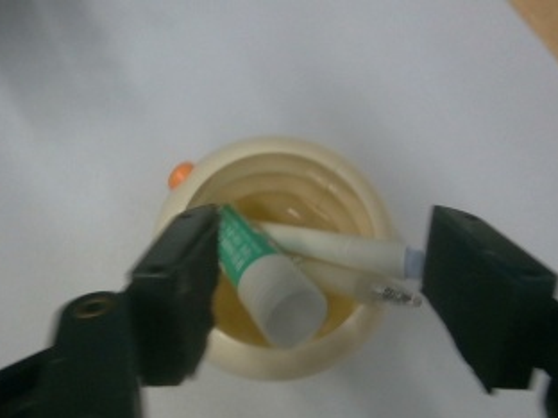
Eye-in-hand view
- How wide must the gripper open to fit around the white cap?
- 23 mm
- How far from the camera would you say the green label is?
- 155 mm
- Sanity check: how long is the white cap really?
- 35 mm
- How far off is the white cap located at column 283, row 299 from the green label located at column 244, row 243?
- 32 mm
